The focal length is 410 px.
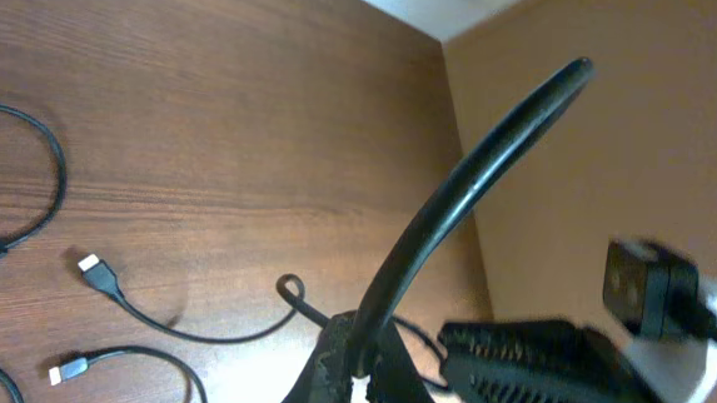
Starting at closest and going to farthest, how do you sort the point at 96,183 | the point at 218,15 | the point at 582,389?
the point at 582,389 < the point at 96,183 < the point at 218,15

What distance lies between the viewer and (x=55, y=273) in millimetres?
364

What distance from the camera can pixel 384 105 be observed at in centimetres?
76.6

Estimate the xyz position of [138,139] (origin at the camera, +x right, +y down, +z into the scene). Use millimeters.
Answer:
(-235, -66, 436)

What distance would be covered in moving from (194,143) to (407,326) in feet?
1.41

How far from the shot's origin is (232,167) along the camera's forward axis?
510mm

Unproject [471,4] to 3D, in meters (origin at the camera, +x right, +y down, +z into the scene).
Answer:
(0.242, -0.423, 0.854)

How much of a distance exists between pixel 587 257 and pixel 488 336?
2.174ft

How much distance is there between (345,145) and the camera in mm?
667

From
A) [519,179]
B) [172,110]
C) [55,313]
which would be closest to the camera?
[55,313]

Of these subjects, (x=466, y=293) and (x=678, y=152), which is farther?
(x=466, y=293)

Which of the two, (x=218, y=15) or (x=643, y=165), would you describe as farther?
(x=643, y=165)

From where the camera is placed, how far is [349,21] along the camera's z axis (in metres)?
0.74

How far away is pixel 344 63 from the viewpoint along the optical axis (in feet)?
2.33

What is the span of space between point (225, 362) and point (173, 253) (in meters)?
0.13

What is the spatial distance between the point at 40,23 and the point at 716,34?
944mm

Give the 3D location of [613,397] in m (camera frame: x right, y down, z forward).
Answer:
(0.114, 0.087, 0.178)

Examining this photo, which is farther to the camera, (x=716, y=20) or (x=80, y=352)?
(x=716, y=20)

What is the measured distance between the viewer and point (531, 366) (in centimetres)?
19.3

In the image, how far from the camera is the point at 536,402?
193mm

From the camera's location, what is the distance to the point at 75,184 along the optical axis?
0.39m

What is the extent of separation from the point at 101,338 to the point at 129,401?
0.07m
